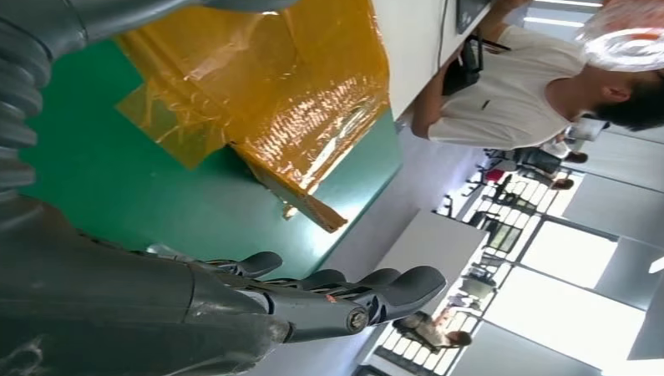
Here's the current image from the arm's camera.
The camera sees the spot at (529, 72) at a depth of 84.2 centimeters.
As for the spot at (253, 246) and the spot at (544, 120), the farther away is the spot at (544, 120).
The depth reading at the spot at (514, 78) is 84.9 centimeters.
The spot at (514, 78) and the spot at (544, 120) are 11.7 centimeters apart.
